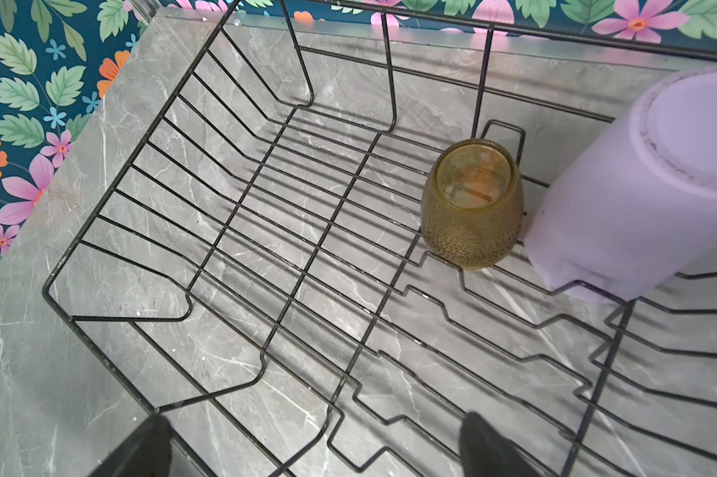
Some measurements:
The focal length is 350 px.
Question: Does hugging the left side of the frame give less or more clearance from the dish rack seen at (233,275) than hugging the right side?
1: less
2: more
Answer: 1

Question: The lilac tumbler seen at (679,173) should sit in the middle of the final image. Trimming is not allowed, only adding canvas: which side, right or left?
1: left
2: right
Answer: 2

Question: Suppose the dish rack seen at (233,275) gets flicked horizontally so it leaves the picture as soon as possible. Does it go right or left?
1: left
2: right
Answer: 1

